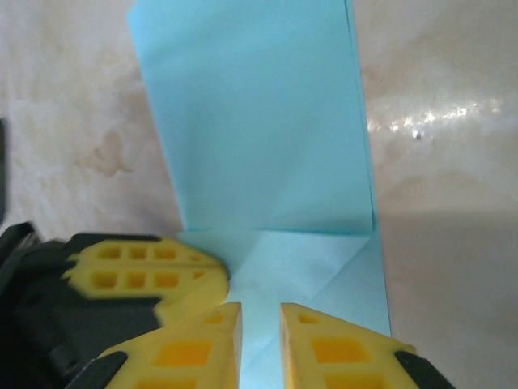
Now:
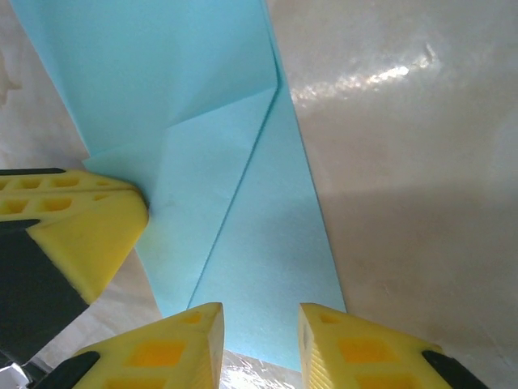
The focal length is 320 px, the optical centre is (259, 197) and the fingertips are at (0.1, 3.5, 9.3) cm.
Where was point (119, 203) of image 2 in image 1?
[213, 280]
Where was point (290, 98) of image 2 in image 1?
[381, 246]
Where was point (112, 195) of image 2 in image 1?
[207, 273]
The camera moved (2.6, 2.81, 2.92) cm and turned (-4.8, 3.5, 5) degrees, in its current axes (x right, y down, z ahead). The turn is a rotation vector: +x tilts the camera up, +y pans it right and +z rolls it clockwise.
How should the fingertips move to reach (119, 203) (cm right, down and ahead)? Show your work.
Match in image 1: (213, 280)
Lens distortion: small
Without the rotation = (213, 280) rotated by (4.8, -3.5, -5) degrees = (200, 257)
Parallax in x = 200 - 119 = 81 px
Pixels from centre = 200 - 259 = -59 px
Depth = (focal length * move right - pixels from centre * move ahead) / parallax = (320 * 2.6 - (-59) * 2.92) / 81 = (832 - (-172.28)) / 81 = 1004.28 / 81 = 12.4 cm
Right of the camera = (x - centre x) * depth / focal length = (119 - 259) * 12.4 / 320 = -5.4 cm
Down from the camera = (y - centre y) * depth / focal length = (203 - 197) * 12.4 / 320 = 0.2 cm
From the fingertips = (right, down, depth) - fingertips = (-5.4, 0.2, 12.4) - (0.1, 3.5, 9.3) = (-5.5, -3.3, 3.1) cm
Between the fingers? no
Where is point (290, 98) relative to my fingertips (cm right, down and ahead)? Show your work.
Match in image 1: (381, 246)
Lens distortion: small
Without the rotation = (381, 246) rotated by (4.8, -3.5, -5) degrees = (361, 209)
Parallax in y = 209 - 98 = 111 px
Pixels from centre = 209 - 197 = 12 px
Depth = (focal length * move down - pixels from centre * move ahead) / parallax = (320 * 2.81 - 12 * 2.92) / 111 = (899.2 - 35.04) / 111 = 864.16 / 111 = 7.8 cm
Right of the camera = (x - centre x) * depth / focal length = (290 - 259) * 7.8 / 320 = 0.8 cm
Down from the camera = (y - centre y) * depth / focal length = (98 - 197) * 7.8 / 320 = -2.4 cm
From the fingertips = (right, down, depth) - fingertips = (0.8, -2.4, 7.8) - (0.1, 3.5, 9.3) = (0.7, -5.9, -1.5) cm
Between the fingers? no
